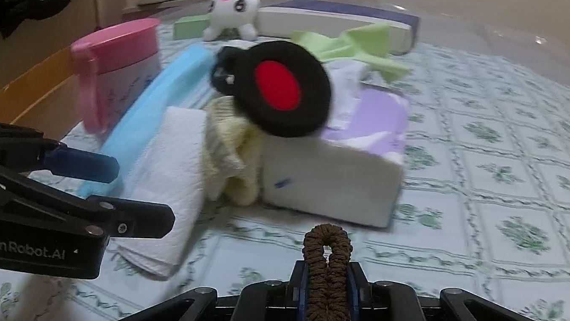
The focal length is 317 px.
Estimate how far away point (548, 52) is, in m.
0.945
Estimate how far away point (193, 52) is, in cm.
26.0
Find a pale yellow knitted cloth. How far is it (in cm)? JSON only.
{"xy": [230, 155], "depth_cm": 17.9}
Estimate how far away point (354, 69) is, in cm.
23.3
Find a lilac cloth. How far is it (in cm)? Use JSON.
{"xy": [383, 116], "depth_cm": 22.5}
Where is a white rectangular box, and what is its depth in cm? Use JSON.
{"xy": [328, 180], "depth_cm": 21.2}
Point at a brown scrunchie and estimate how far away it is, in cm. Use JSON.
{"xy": [327, 278], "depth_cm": 13.5}
